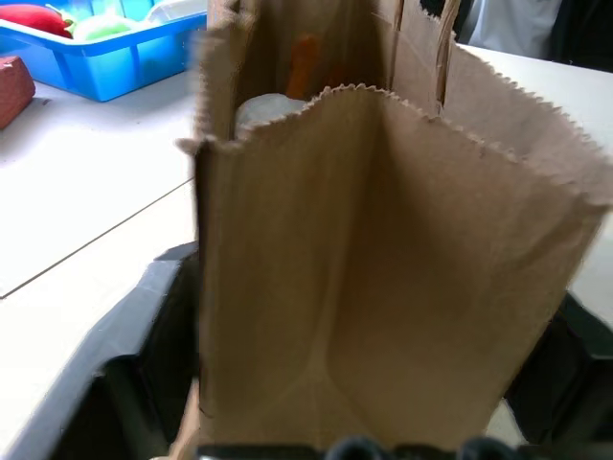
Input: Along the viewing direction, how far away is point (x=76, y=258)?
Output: About 21.6 centimetres
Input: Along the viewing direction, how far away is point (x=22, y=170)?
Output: About 28.0 centimetres
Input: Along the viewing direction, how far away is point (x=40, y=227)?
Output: About 23.3 centimetres
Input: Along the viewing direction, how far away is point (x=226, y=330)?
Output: About 6.6 centimetres
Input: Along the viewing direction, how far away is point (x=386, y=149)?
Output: About 7.0 centimetres
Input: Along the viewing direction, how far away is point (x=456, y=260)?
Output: About 6.6 centimetres
